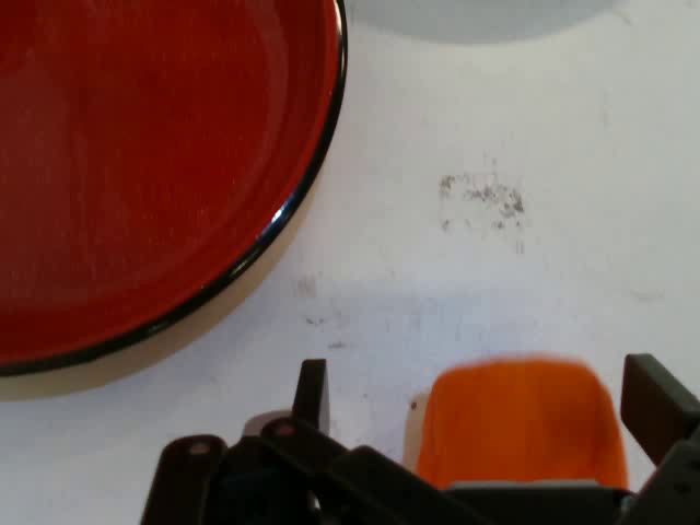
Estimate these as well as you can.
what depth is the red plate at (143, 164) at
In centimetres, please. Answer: approx. 27.6 centimetres
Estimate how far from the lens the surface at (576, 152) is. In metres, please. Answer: approx. 0.278 metres
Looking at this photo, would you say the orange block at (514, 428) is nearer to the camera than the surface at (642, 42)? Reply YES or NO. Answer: YES
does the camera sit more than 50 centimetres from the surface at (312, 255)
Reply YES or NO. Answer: NO
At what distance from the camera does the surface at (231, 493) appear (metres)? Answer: approx. 0.119 metres
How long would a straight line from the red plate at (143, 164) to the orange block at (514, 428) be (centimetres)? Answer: approx. 18.0 centimetres
